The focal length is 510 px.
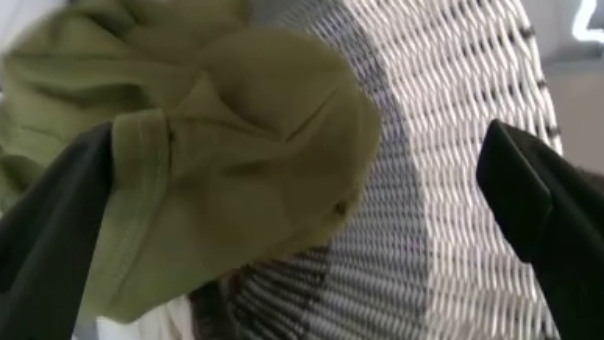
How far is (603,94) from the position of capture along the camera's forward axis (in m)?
1.060

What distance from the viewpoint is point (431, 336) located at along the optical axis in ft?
1.662

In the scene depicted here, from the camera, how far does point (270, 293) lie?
66.7 centimetres

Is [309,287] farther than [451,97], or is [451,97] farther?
[309,287]

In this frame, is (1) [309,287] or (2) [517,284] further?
(1) [309,287]

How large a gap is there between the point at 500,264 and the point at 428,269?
0.084 metres

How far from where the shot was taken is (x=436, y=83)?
463 mm

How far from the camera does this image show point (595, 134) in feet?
3.437

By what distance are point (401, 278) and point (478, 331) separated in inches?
4.06

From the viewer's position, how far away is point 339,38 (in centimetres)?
50.2

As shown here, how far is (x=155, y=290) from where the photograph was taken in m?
0.164

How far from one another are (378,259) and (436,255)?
0.079 metres

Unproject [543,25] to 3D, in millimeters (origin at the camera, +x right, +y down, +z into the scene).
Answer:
(551, -332, 1185)

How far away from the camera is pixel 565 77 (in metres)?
1.110

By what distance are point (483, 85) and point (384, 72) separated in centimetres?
10.0

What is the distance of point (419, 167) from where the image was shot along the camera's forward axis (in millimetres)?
517

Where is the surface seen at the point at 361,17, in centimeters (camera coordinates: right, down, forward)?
(5.4, -14.4, 47.6)

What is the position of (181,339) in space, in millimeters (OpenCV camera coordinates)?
(-50, 70, 206)

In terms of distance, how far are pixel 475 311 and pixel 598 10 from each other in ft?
3.390

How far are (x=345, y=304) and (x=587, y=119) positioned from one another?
75.4cm
